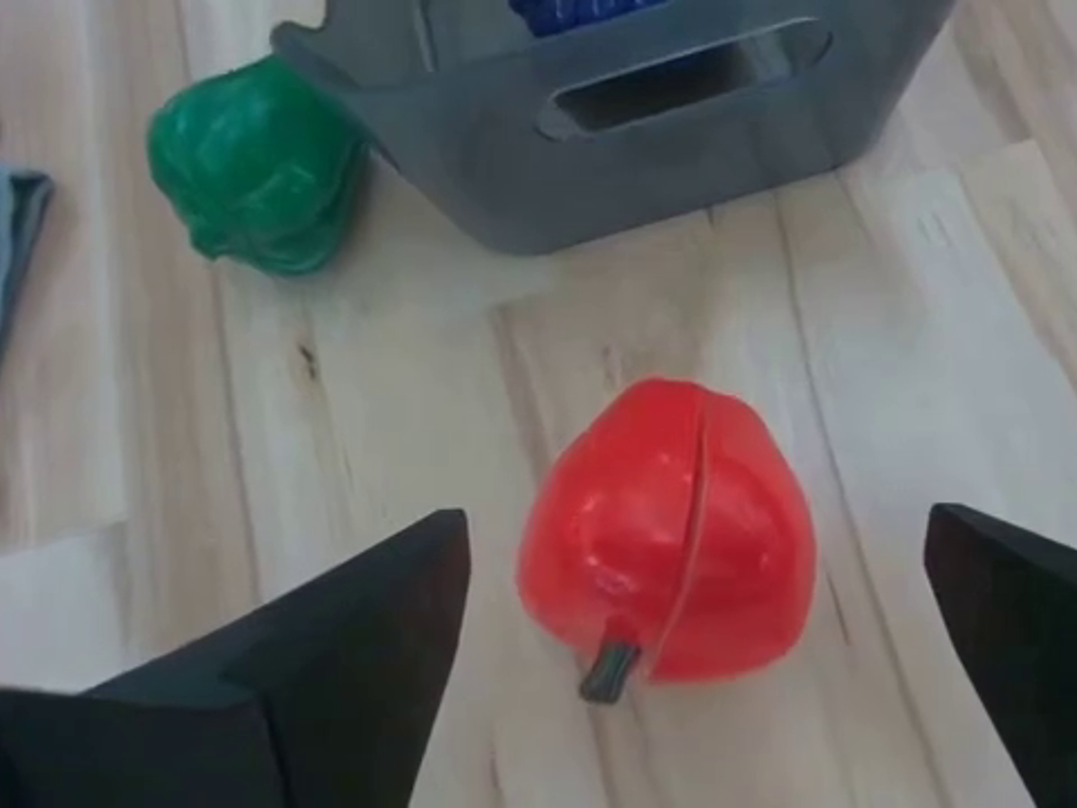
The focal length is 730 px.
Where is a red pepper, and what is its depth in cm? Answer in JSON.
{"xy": [669, 553], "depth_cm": 12.7}
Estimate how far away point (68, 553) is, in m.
0.196
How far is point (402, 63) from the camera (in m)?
0.221
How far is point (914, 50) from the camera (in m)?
0.151
